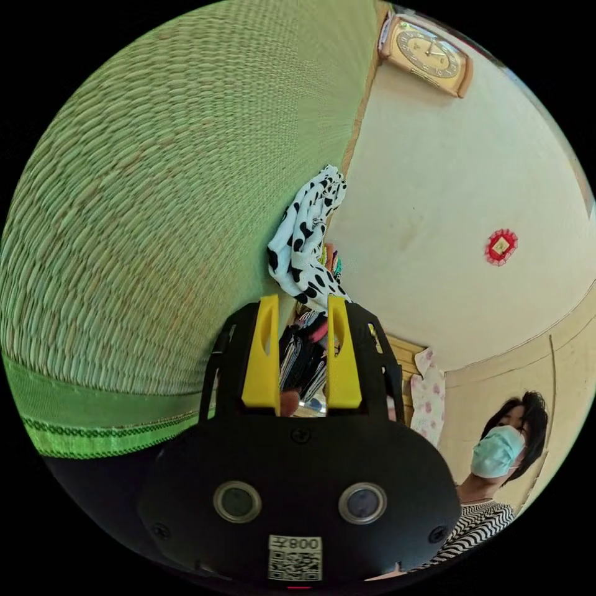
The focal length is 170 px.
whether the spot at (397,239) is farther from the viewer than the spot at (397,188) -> yes
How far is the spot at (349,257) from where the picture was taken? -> about 110.2 cm
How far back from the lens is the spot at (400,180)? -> about 59.8 cm
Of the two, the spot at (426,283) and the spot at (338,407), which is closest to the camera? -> the spot at (338,407)
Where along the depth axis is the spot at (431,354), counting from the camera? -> about 161.6 cm
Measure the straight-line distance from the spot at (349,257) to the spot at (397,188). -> about 53.5 cm
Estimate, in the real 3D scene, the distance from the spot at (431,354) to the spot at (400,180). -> about 184.2 cm
